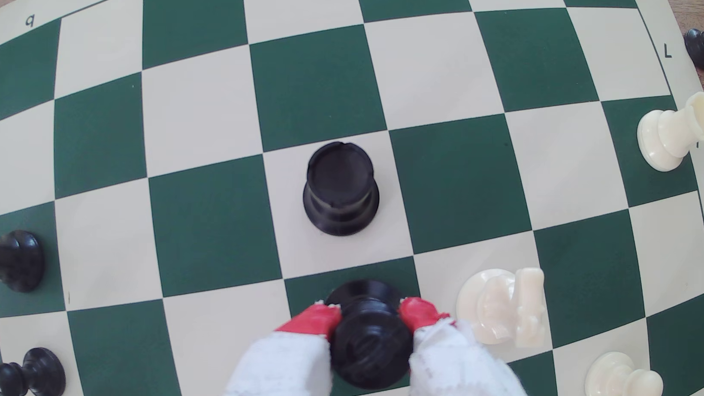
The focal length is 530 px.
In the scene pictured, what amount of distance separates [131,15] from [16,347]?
127mm

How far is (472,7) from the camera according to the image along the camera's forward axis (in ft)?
0.543

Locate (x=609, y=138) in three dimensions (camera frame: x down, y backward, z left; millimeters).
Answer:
(-21, -158, -87)

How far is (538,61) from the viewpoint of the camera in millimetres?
162

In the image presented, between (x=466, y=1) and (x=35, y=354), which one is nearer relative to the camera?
(x=35, y=354)

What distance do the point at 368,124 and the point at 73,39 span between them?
0.116 metres

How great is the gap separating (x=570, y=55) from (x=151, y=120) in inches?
5.58

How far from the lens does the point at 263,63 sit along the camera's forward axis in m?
0.161

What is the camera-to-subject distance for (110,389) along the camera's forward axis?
142 millimetres

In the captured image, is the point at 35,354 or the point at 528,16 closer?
the point at 35,354

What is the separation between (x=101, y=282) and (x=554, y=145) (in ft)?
0.490

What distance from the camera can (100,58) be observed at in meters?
0.162

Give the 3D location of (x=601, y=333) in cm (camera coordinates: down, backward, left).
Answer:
(4.3, -14.7, -8.0)

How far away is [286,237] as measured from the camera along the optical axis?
151 mm

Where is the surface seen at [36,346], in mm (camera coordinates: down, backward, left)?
(50, -143, 108)

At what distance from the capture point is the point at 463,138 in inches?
6.18

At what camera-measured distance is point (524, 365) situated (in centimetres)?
14.5

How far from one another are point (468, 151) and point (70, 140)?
131 millimetres

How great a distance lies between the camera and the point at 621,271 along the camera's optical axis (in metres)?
0.150

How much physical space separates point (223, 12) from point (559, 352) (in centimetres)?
15.5
